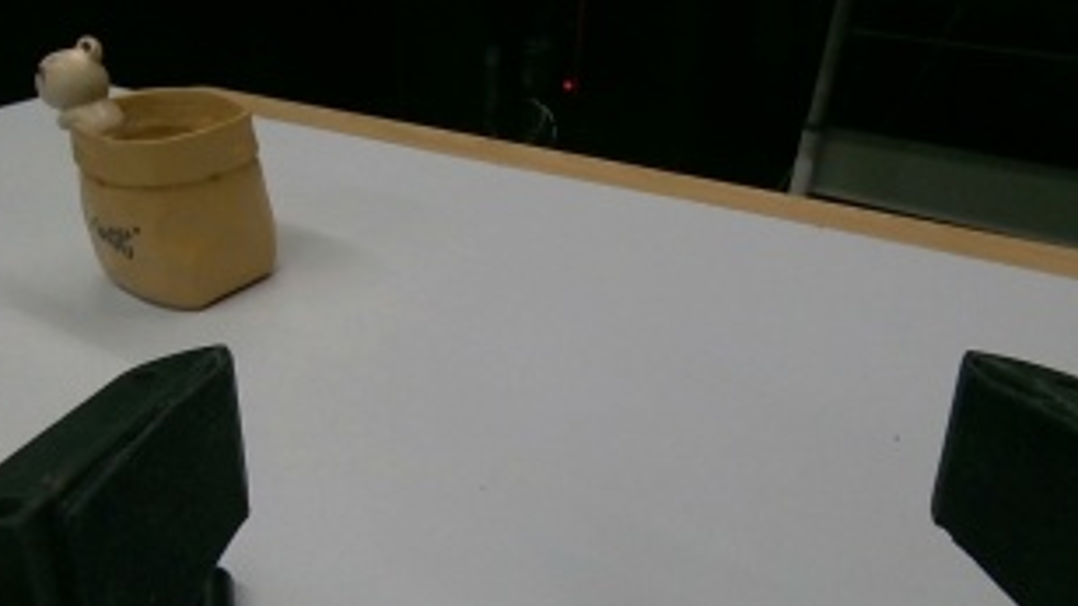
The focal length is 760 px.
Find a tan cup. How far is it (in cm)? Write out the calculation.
Location: (180, 218)
Edges: (84, 216), (263, 180)
Span in the image = sqrt((263 - 84)**2 + (216 - 180)**2) = 183 px
True span ~ 7.6 cm
Depth = focal length * true span / span in the image = 760 * 7.6 / 183 = 31.6 cm
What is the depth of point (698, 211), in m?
0.43
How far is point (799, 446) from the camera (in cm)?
26.0
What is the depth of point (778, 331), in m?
0.33
